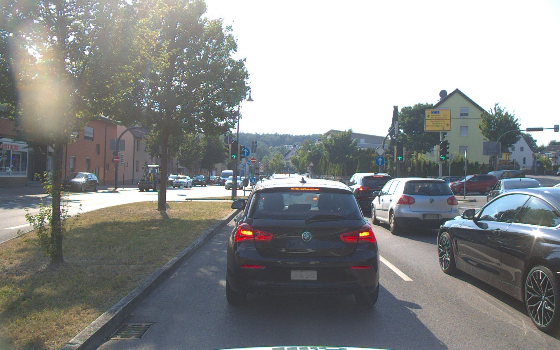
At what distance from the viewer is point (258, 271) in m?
4.80

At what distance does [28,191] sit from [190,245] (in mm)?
29408

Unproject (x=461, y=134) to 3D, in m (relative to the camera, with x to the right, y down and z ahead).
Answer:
(25.98, -5.25, 69.04)

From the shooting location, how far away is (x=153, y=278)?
20.5ft

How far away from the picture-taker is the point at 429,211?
12.0 meters

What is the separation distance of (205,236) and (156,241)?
1360 millimetres

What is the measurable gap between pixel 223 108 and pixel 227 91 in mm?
1194

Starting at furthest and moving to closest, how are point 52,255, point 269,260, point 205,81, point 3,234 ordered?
point 205,81
point 3,234
point 52,255
point 269,260

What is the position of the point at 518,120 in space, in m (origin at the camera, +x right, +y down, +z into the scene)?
(28.59, -5.97, 57.50)

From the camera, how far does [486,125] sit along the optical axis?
58.4 m

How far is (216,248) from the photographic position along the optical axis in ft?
32.0

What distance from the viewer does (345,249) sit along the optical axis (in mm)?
4926

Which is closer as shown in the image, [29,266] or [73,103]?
[73,103]

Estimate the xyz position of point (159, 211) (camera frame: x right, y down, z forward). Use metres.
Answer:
(-4.48, 1.35, 16.87)

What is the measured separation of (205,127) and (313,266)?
42.0ft

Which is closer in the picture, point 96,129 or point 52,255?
point 52,255

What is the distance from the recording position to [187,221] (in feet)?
45.3

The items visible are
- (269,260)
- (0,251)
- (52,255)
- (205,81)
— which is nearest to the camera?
(269,260)

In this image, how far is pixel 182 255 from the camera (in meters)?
8.13

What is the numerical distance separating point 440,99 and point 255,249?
230ft

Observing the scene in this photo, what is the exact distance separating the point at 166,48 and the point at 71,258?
3535 mm

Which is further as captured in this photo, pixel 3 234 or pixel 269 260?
pixel 3 234

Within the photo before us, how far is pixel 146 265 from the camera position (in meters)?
7.05
